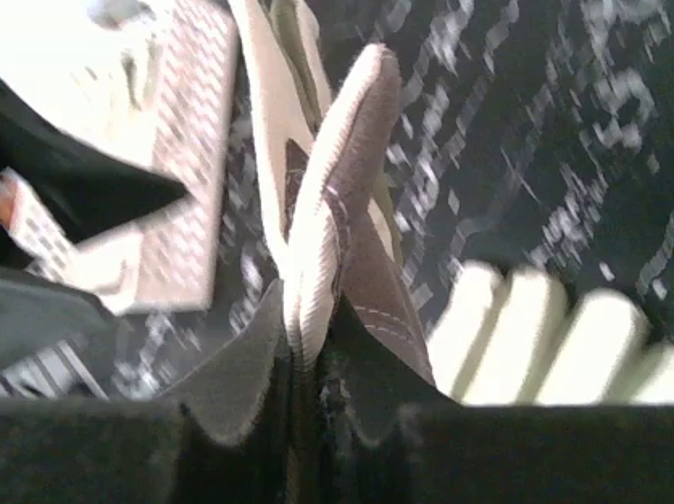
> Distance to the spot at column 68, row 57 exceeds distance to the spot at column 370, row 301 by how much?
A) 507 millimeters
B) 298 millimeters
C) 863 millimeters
A
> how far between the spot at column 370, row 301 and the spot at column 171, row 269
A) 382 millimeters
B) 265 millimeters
A
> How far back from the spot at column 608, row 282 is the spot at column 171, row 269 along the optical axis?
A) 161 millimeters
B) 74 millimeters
A
